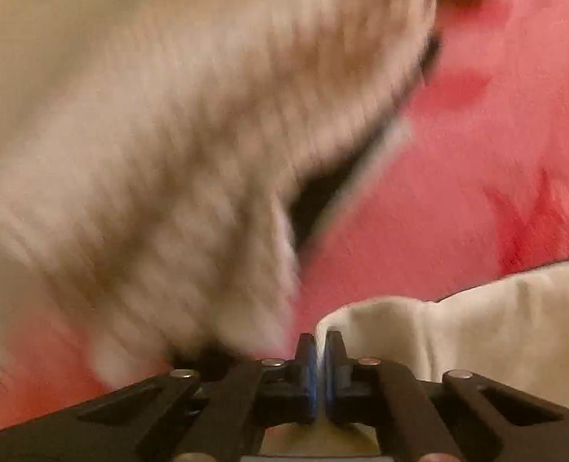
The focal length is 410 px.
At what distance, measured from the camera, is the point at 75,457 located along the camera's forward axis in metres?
0.057

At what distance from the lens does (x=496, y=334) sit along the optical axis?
0.371 ft

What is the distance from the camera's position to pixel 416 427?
0.068 meters

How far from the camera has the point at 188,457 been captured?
6.2 cm

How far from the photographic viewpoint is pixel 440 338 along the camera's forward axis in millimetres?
116

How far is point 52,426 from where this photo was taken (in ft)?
0.210

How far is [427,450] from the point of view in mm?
61
